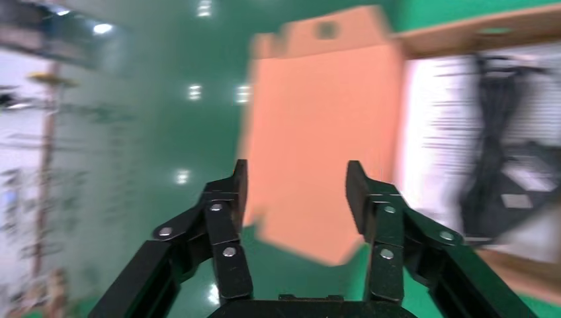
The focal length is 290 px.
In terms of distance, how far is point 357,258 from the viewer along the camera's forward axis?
37.2 centimetres

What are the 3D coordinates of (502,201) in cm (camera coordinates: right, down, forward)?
(20.8, 3.6, 26.8)

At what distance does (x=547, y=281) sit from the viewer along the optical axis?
0.243 meters

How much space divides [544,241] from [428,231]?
22.9 cm

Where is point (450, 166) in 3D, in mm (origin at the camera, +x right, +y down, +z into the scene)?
(176, 4, 297)

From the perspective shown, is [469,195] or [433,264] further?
[469,195]

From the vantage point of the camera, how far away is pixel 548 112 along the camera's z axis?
0.813 feet

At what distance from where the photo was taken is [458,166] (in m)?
0.292

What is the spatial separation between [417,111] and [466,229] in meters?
0.132

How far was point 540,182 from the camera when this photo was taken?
0.251m

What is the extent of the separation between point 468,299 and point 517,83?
10.27 inches

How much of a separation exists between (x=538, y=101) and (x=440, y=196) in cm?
11.9

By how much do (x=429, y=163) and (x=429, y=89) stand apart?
80 mm

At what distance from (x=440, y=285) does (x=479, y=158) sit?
229 mm

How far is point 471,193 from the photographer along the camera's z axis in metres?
0.285

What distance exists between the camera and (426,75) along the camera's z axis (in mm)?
311

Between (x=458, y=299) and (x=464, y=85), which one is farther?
(x=464, y=85)

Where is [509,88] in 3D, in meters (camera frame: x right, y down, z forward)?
(0.212, -0.069, 0.264)

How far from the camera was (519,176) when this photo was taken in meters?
0.260

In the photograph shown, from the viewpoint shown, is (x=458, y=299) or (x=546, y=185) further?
(x=546, y=185)

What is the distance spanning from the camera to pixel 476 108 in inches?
11.05
